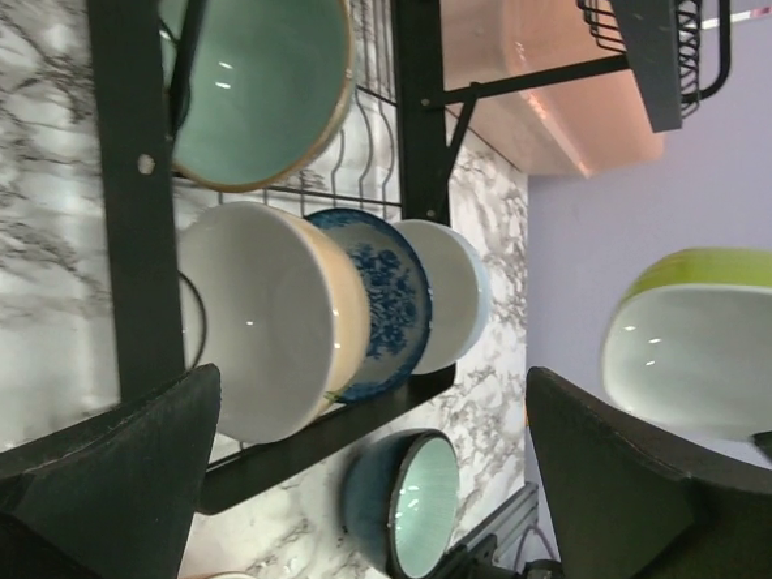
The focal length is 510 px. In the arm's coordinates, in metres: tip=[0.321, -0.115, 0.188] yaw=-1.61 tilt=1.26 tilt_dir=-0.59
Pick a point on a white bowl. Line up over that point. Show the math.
White bowl: at (450, 294)
Spot straight below the gripper: (63, 367)
Error right in the picture ~ 0.217 m
Error up in the picture ~ 0.050 m
Picture right, in the arm's axes = (cos(yaw), sin(yaw)) = (cos(-1.61), sin(-1.61)) = (-0.039, -0.999)
Picture up, in the arm's axes = (-sin(yaw), cos(yaw)) = (0.999, -0.039)
Move = error right * picture right + error up * picture up = 0.217 * (-0.039, -0.999) + 0.050 * (0.999, -0.039) = (0.041, -0.219) m
New position = tip + move = (0.321, -0.115) + (0.041, -0.219) = (0.362, -0.334) m
Length of the move = sqrt(0.041**2 + (-0.219)**2) = 0.223 m
Lined up already (within 0.02 m)? 0.223 >= 0.02, so no
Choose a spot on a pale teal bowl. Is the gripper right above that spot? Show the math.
Pale teal bowl: at (254, 78)
Spot straight below the gripper: (63, 367)
Error right in the picture ~ 0.056 m
Error up in the picture ~ 0.149 m
Picture right, in the arm's axes = (cos(yaw), sin(yaw)) = (cos(-1.61), sin(-1.61)) = (-0.039, -0.999)
Picture up, in the arm's axes = (-sin(yaw), cos(yaw)) = (0.999, -0.039)
Move = error right * picture right + error up * picture up = 0.056 * (-0.039, -0.999) + 0.149 * (0.999, -0.039) = (0.147, -0.062) m
New position = tip + move = (0.321, -0.115) + (0.147, -0.062) = (0.468, -0.177) m
Length of the move = sqrt(0.147**2 + (-0.062)**2) = 0.160 m
Lined up (within 0.02 m)? 0.160 >= 0.02, so no
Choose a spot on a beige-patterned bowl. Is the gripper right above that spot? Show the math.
Beige-patterned bowl: at (267, 321)
Spot straight below the gripper: (63, 367)
Error right in the picture ~ 0.075 m
Error up in the picture ~ 0.023 m
Picture right, in the arm's axes = (cos(yaw), sin(yaw)) = (cos(-1.61), sin(-1.61)) = (-0.039, -0.999)
Picture up, in the arm's axes = (-sin(yaw), cos(yaw)) = (0.999, -0.039)
Move = error right * picture right + error up * picture up = 0.075 * (-0.039, -0.999) + 0.023 * (0.999, -0.039) = (0.020, -0.076) m
New position = tip + move = (0.321, -0.115) + (0.020, -0.076) = (0.341, -0.191) m
Length of the move = sqrt(0.020**2 + (-0.076)**2) = 0.079 m
Lined up (within 0.02 m)? 0.079 >= 0.02, so no
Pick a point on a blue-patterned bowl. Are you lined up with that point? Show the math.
Blue-patterned bowl: at (385, 308)
Spot straight below the gripper: (63, 367)
Error right in the picture ~ 0.164 m
Error up in the picture ~ 0.035 m
Picture right, in the arm's axes = (cos(yaw), sin(yaw)) = (cos(-1.61), sin(-1.61)) = (-0.039, -0.999)
Picture up, in the arm's axes = (-sin(yaw), cos(yaw)) = (0.999, -0.039)
Move = error right * picture right + error up * picture up = 0.164 * (-0.039, -0.999) + 0.035 * (0.999, -0.039) = (0.029, -0.165) m
New position = tip + move = (0.321, -0.115) + (0.029, -0.165) = (0.350, -0.280) m
Length of the move = sqrt(0.029**2 + (-0.165)**2) = 0.168 m
Lined up (within 0.02 m)? 0.168 >= 0.02, so no
